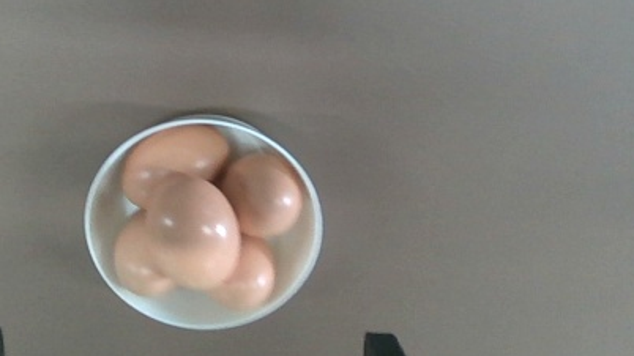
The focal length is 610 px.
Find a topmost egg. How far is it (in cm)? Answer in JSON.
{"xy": [193, 150], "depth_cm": 30.9}
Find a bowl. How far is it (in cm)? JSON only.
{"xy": [183, 307], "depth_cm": 33.5}
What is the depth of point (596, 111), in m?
0.338
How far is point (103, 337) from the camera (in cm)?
38.8
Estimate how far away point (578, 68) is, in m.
0.330
